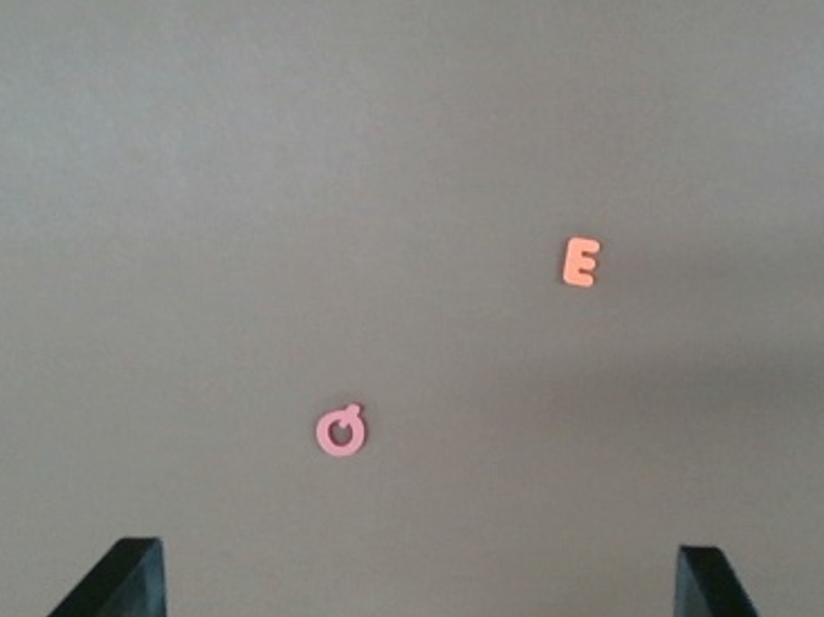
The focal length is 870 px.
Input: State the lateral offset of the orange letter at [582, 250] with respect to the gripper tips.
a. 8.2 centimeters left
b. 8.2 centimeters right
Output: b
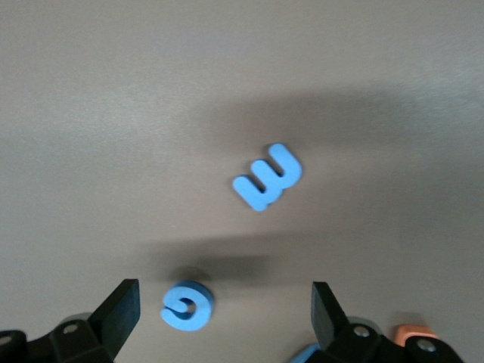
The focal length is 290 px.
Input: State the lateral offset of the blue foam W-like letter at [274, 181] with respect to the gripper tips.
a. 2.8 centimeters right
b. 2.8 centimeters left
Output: a
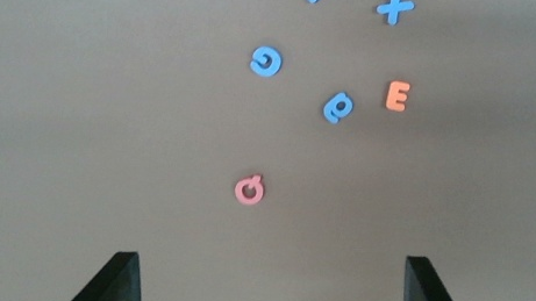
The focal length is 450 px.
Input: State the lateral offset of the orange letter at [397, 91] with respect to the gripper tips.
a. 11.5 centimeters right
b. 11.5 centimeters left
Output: a
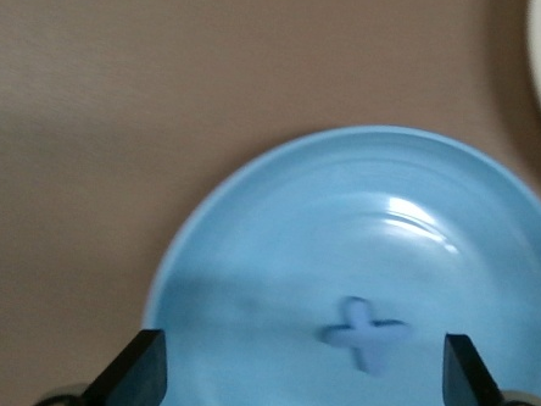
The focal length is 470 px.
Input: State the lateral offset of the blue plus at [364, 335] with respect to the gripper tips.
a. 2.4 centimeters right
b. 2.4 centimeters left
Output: a
